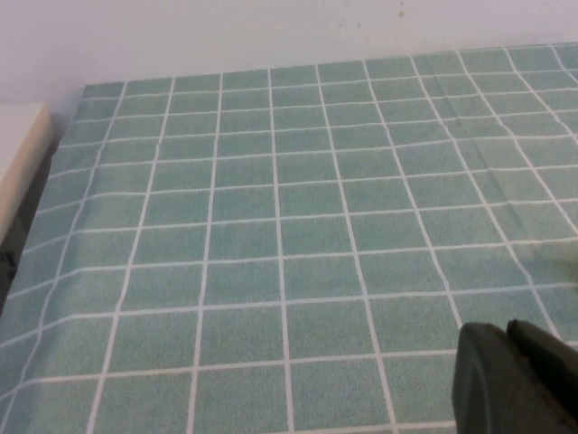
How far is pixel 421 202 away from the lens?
0.40 metres

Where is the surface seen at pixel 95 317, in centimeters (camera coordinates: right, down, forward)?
(-11.4, 5.6, 32.3)

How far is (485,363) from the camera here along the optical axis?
95mm

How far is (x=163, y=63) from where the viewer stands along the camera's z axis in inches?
21.97

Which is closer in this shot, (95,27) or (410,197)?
(410,197)

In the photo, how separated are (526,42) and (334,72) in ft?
0.70

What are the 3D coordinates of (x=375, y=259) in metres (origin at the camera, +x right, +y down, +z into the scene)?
(0.054, 0.024, 0.356)

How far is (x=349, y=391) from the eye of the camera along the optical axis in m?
0.28

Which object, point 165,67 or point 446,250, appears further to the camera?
point 165,67

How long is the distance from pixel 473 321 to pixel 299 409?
11.4cm

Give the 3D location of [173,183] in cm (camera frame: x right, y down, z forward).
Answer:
(-9.1, -3.0, 42.6)

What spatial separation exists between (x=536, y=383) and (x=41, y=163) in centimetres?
52.0

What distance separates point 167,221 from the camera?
390 millimetres

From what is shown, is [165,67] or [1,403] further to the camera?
[165,67]

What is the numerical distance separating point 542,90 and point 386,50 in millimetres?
160

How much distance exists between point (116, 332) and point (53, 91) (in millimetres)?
343

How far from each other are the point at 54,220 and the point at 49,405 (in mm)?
159

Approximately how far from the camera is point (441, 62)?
572 mm

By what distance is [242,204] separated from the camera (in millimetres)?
404

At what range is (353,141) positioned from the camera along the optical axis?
1.526 ft

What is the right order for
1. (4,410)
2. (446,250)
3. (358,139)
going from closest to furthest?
(4,410) → (446,250) → (358,139)

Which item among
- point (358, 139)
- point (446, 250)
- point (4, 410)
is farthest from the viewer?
point (358, 139)

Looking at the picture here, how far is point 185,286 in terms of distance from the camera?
0.34 metres
